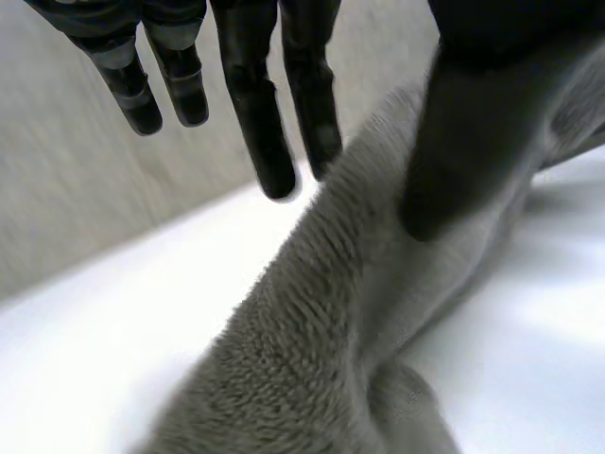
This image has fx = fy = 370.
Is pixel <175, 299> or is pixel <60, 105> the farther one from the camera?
pixel <60, 105>
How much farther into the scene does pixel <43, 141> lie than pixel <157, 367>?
22.5 cm
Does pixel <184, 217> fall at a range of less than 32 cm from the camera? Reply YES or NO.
NO
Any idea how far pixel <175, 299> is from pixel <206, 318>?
7.4 cm
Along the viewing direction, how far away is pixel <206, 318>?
39.4 cm
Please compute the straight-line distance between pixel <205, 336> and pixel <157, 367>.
5.1 cm
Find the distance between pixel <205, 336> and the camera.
36.4 cm
